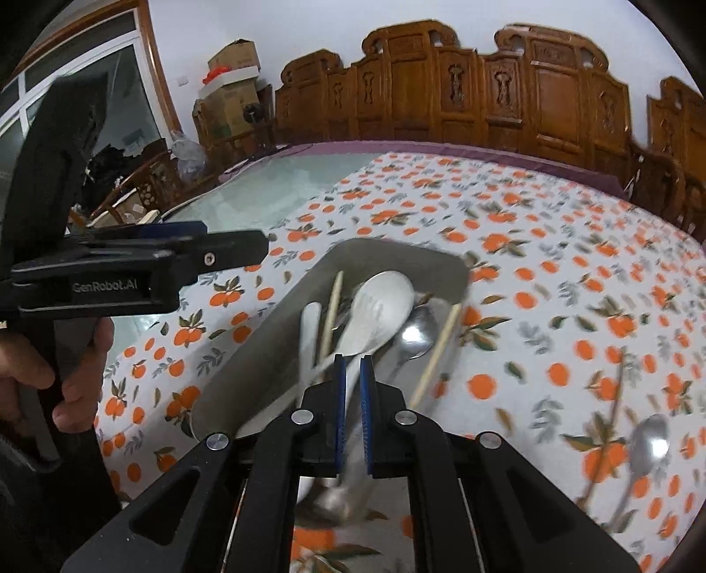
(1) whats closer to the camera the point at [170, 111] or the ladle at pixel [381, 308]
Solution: the ladle at pixel [381, 308]
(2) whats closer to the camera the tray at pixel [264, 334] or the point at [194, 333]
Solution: the tray at pixel [264, 334]
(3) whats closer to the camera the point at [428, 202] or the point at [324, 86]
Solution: the point at [428, 202]
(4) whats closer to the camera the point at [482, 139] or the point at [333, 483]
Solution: the point at [333, 483]
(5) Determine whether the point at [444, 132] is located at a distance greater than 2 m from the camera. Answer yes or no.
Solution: no
